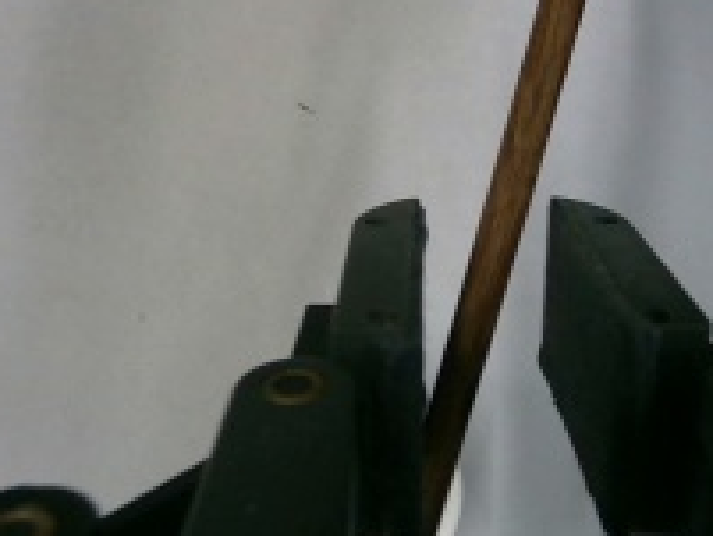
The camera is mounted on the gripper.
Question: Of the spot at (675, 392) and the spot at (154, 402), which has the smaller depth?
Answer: the spot at (675, 392)

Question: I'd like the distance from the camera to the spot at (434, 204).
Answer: 17.2 centimetres

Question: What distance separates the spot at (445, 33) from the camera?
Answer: 17.3 centimetres

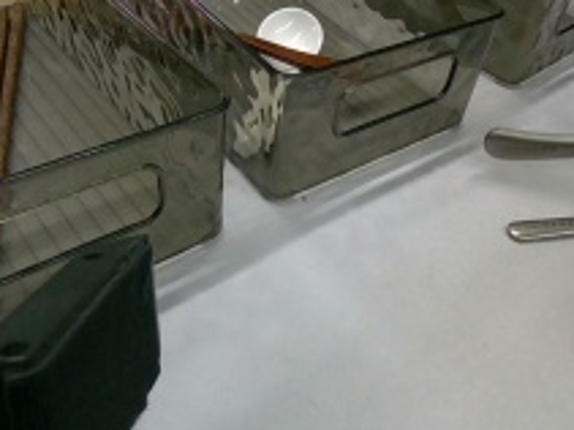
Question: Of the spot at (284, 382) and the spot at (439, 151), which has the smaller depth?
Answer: the spot at (284, 382)

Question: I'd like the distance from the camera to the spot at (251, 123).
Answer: 28.9 centimetres

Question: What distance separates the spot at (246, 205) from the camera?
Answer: 30.5 centimetres

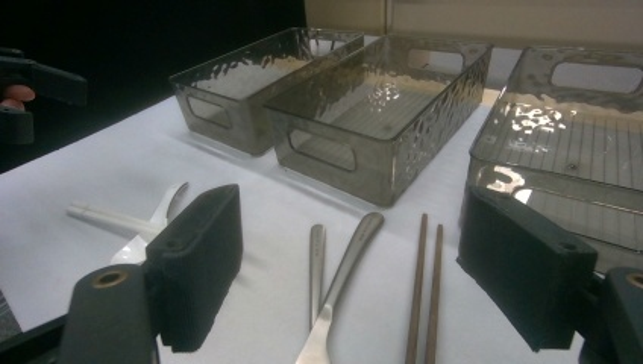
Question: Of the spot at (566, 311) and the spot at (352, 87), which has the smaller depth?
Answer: the spot at (566, 311)

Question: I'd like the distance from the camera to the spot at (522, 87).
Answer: 41.8 centimetres

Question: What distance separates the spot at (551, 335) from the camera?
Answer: 6.9 centimetres

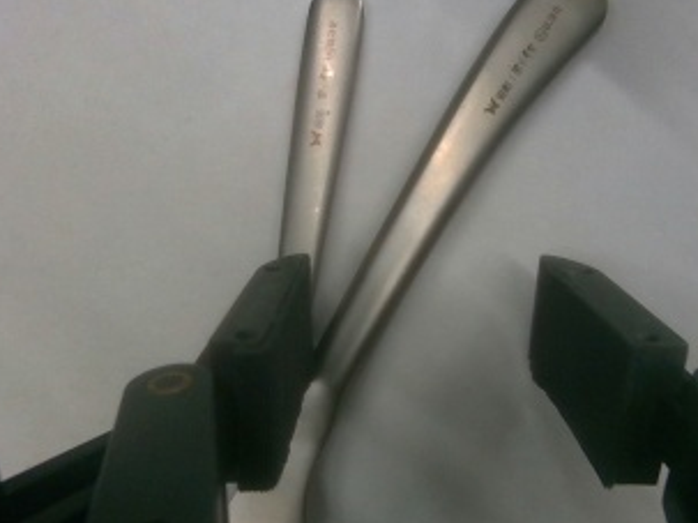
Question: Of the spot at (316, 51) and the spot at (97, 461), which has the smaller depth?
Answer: the spot at (97, 461)

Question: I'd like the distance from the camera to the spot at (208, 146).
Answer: 12.0 centimetres

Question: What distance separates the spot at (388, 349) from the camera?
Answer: 11.3 centimetres

